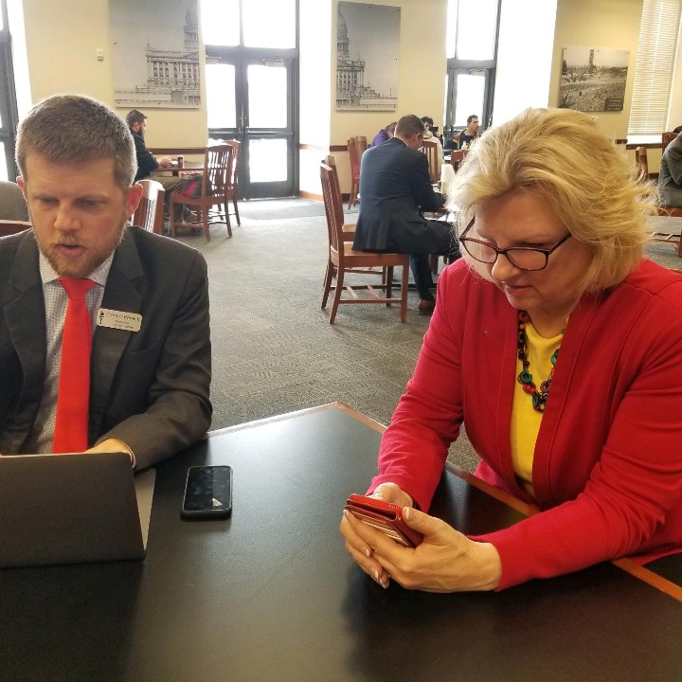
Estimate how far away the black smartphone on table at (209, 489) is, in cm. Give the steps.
Edges: (206, 465), (206, 520)
Physical size ≈ 8.1 cm
Size in the image = 520 - 465 = 55 px
Focal length ≈ 690 px
Distance from the camera = focal length · physical size / size in the image = 690 · 8.1 / 55 = 101.6 cm
